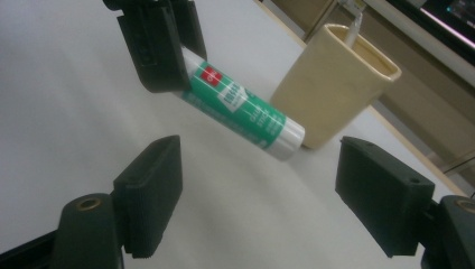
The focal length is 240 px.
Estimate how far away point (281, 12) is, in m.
1.754
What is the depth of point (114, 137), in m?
0.185
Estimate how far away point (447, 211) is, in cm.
6.1
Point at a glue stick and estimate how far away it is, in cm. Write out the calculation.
Pixel: (216, 95)
Edges: (223, 123), (246, 90)
Apparent size = sqrt((246 - 223)**2 + (123 - 90)**2) = 40 px
Actual size ~ 2.2 cm
Depth = focal length * actual size / apparent size = 240 * 2.2 / 40 = 13.2 cm
